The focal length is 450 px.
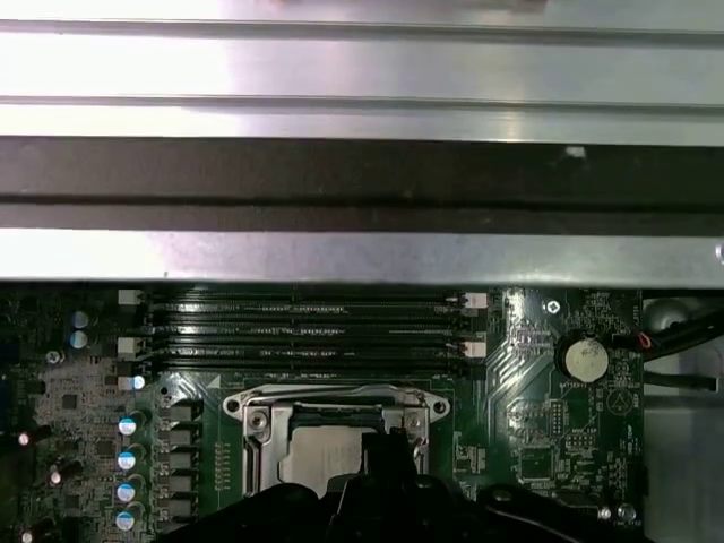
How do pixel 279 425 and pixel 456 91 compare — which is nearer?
pixel 279 425

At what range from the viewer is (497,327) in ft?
0.680

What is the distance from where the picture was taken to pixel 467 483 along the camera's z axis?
20.5 cm

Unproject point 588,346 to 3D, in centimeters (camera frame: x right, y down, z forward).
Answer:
(10.4, 3.2, 20.2)

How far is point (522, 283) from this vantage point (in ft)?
0.190

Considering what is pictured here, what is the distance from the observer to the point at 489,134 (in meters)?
0.237

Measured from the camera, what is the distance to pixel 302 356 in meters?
0.204

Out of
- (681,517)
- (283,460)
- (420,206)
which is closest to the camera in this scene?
(420,206)

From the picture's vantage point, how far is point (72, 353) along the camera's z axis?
0.667 feet

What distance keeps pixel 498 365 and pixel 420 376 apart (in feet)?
0.120

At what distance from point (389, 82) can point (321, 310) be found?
0.411ft

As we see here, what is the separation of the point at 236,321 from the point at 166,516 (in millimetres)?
94

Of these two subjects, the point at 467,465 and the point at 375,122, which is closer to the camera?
the point at 467,465

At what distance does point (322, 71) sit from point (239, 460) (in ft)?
0.643

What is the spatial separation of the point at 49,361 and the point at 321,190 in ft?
0.676

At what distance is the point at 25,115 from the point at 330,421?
22.1cm

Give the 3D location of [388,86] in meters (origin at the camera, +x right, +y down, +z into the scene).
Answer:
(0.015, -0.099, 0.234)

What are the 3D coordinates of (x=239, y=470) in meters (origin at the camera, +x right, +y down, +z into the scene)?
(-0.055, 0.088, 0.202)

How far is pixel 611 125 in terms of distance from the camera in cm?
23.7

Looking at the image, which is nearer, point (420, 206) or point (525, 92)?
point (420, 206)

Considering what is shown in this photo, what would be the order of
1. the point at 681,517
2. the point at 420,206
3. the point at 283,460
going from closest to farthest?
the point at 420,206 → the point at 283,460 → the point at 681,517

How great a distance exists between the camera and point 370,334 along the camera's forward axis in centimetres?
20.4

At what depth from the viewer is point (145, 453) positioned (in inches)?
7.96
